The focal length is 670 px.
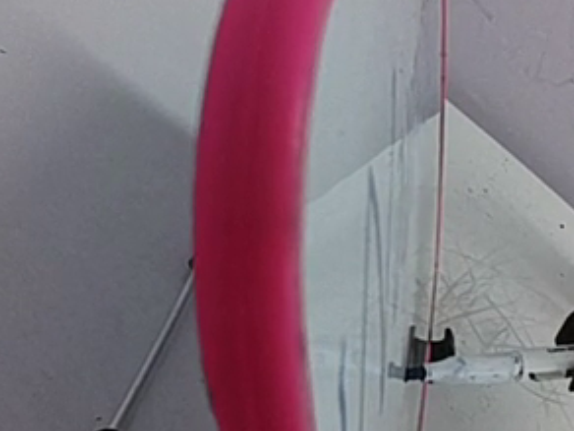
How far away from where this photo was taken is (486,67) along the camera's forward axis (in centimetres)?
76.4

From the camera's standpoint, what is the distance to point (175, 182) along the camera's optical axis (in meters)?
0.435

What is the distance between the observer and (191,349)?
1.128ft

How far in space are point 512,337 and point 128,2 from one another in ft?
1.430

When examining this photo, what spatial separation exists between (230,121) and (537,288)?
57.1cm

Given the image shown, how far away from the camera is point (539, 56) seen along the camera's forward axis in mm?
727

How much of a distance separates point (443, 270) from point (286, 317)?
0.480 metres

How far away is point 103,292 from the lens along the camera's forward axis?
1.123 ft

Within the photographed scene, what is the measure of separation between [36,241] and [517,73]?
0.599 metres

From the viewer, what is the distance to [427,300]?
0.464m

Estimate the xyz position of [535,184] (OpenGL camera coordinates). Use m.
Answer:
(0.283, 0.037, -0.727)

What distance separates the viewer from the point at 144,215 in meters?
0.398

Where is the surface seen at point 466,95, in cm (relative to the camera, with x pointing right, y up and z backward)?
(21.9, 14.8, -79.1)

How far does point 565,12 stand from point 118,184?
1.811 feet

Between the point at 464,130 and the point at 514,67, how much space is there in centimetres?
10.7

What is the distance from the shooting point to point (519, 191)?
2.257ft

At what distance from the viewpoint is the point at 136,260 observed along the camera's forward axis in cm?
37.0

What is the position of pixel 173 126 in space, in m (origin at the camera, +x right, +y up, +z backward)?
(-0.082, 0.064, -0.476)
